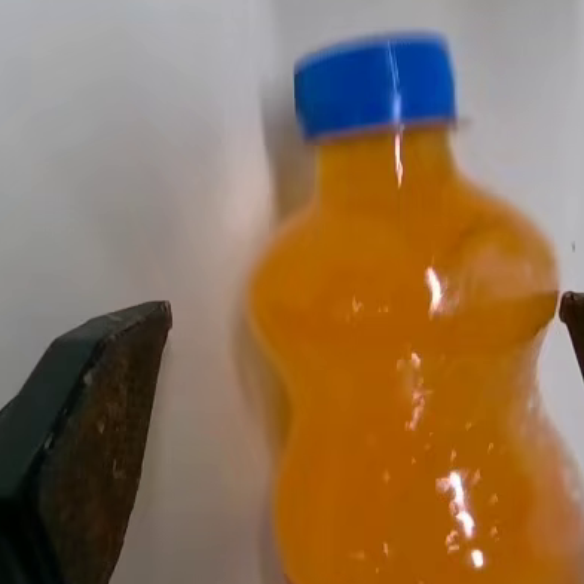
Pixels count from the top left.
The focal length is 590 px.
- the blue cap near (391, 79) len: 3 cm
